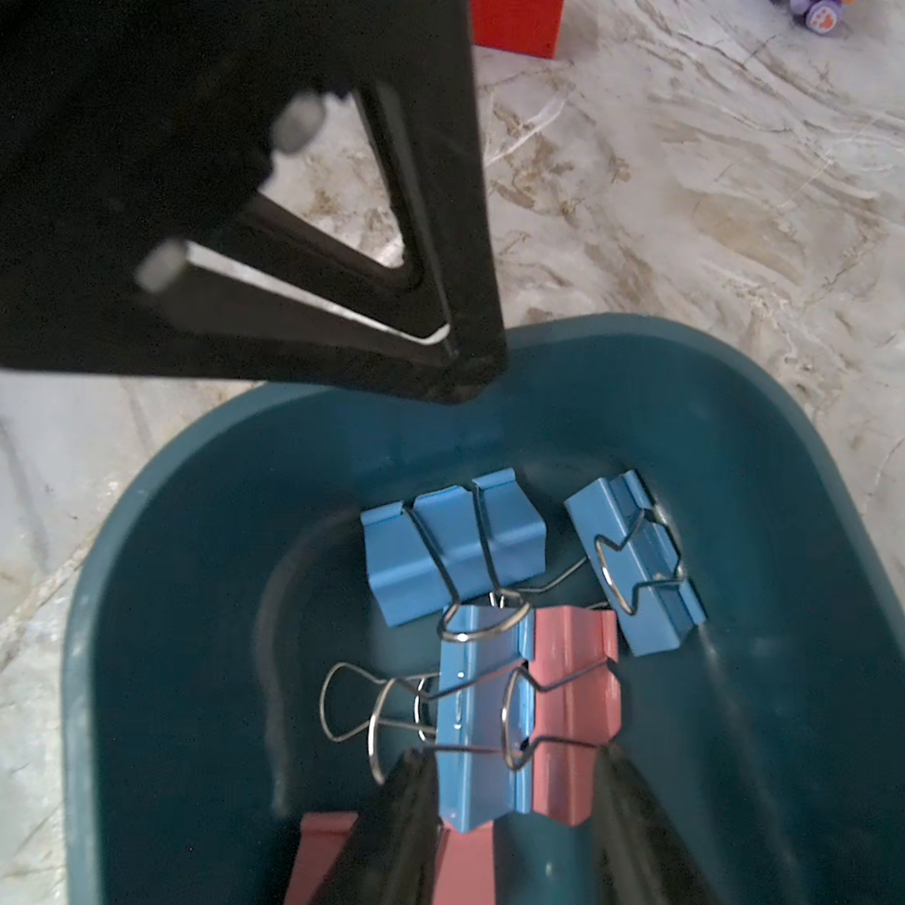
Working up from the photo's lower edge, would the blue binder clip at (630,548) be met sooner than the pink clip at (577,713)? -> No
If the red block at (514,34) and the blue binder clip at (630,548) swapped places, would the red block at (514,34) look smaller to the camera afterward? -> No
If this photo were converted to a disparity image with closer points shown lighter, which would be lighter, the pink clip at (577,713) or the red block at (514,34)? -> The pink clip
To drag a selection box from the center of the blue binder clip at (630,548) to the center of the pink clip at (577,713) in top-origin pixel coordinates, would the y displacement be negative or positive? -> Positive
